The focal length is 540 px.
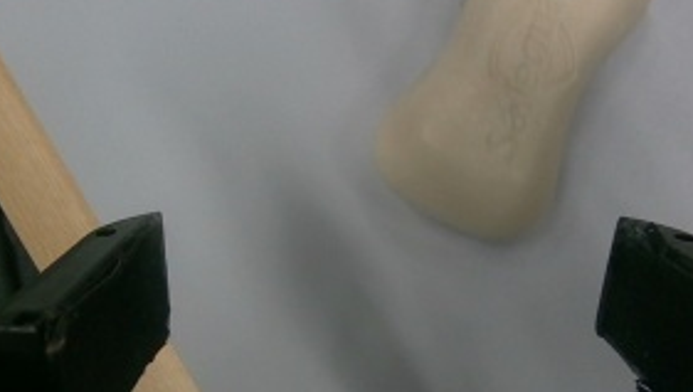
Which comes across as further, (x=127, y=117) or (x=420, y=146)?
(x=127, y=117)

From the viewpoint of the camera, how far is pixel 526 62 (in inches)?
5.47

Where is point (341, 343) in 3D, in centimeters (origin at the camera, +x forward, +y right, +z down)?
(16.5, -0.2, 4.6)

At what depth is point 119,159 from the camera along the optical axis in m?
0.167

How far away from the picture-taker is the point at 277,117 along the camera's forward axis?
16.9cm

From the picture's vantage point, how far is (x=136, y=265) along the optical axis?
75 millimetres

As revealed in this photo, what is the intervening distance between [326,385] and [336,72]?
0.098 m

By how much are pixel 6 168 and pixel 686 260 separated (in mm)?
201

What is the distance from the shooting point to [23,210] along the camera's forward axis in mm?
184

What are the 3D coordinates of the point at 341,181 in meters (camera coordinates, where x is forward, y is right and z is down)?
(0.168, -0.002, -0.004)

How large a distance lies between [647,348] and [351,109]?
11.0cm

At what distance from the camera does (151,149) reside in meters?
0.167

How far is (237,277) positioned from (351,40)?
0.082 m

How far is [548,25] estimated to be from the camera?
139mm

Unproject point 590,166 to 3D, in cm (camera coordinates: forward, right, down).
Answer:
(17.0, 7.6, -0.9)

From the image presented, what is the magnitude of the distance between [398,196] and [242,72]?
0.204ft

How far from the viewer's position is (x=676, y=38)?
17.3 cm

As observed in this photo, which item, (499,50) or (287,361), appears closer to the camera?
(499,50)

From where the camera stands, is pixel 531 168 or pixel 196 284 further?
pixel 196 284

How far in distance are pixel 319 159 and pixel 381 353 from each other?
0.064m

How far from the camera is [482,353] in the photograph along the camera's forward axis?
16.6 centimetres
